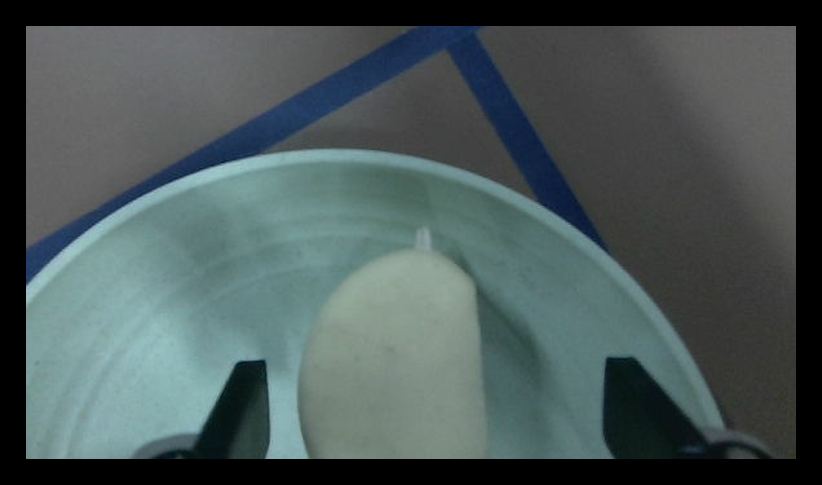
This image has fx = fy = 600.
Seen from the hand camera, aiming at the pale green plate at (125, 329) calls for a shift up.
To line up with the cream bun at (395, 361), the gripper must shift left.
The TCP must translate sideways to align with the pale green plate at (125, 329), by 8.4 centimeters to the left.
